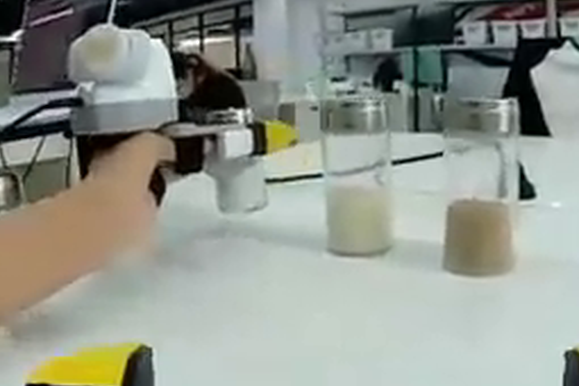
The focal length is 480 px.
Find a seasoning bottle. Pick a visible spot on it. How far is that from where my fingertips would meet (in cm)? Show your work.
Where the fingertips would meet: at (397, 332), depth ≈ 12.8 cm
Seasoning bottle: at (355, 121), depth ≈ 35.8 cm
Ahead = object depth - fingertip depth = 35.8 - 12.8 = 23.0 cm
Right of the fingertips ≈ -1.3 cm
Down from the fingertips ≈ -6.8 cm
Distance = sqrt(ahead^2 + right^2 + down^2) = sqrt(23.0^2 + (-1.3)^2 + (-6.8)^2) = 24.0 cm
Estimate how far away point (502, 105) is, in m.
0.31
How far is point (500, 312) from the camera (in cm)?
26.7
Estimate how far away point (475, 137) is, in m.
0.31
